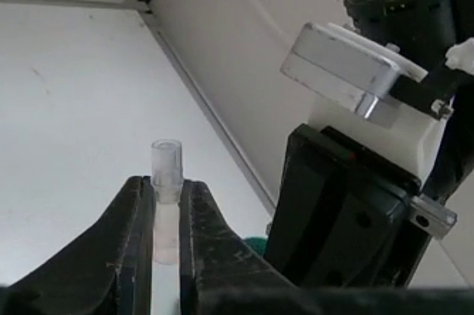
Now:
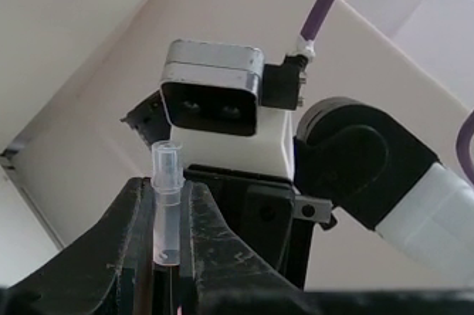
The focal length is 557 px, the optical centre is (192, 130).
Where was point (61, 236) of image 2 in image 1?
[195, 79]
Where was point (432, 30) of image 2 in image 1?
out of view
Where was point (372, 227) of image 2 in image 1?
moved
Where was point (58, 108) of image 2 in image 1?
out of view
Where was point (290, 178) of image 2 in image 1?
moved
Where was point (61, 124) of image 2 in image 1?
out of view
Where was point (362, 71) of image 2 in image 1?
out of view
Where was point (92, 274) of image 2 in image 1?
on the gripper
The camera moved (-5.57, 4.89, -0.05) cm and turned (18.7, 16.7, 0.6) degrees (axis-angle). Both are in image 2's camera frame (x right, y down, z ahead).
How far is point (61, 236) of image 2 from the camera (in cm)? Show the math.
In image 1: (195, 79)
Lens distortion: small
With the camera's turn undone = (195, 79) rotated by (-18.7, -16.7, -0.6) degrees = (25, 267)
Disparity in x = 25 - 61 = -36 px
Pixels from centre = 25 - 192 = -167 px
Depth = (focal length · move right - pixels from centre · move ahead) / disparity = (557 · (-5.57) - (-167) · (-0.05)) / (-36) = (-3102.49 - 8.35) / (-36) = -3110.84 / (-36) = 86.4 cm
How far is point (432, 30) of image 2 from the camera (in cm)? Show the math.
In image 1: out of view, so can't triangulate
Depth ≈ 198.8 cm
